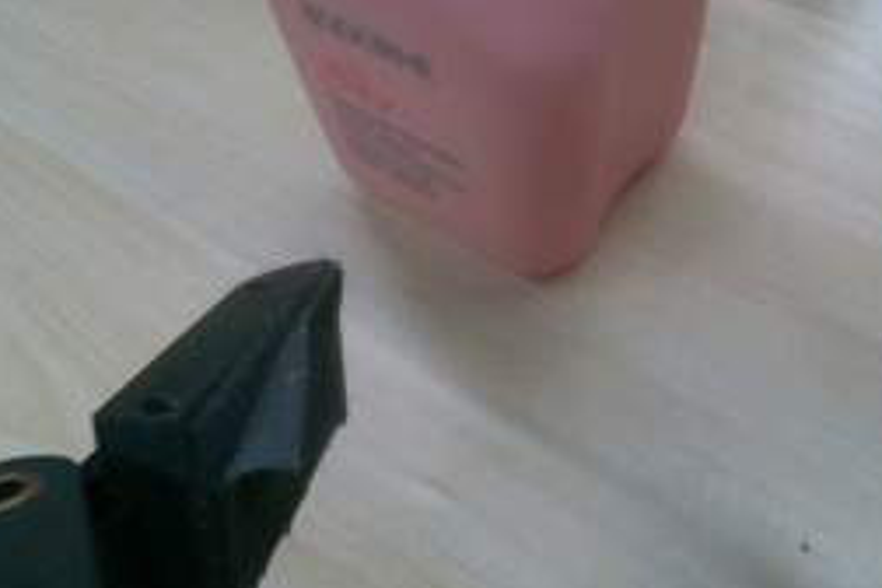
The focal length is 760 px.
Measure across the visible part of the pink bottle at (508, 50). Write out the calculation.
Physical size ≈ 8.0 cm
Edges: (292, 50), (694, 50)
Size in the image = 694 - 292 = 402 px
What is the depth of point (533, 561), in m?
0.14
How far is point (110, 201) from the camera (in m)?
0.19
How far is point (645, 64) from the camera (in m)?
0.15
